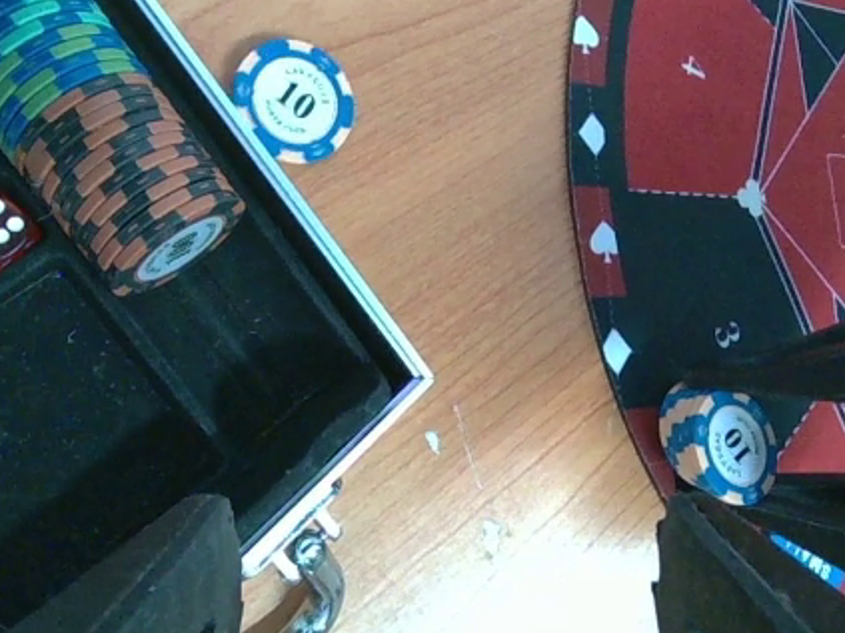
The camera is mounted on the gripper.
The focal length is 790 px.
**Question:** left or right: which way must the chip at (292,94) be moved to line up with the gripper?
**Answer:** Right

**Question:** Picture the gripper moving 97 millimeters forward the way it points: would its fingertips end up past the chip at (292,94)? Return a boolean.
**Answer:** False

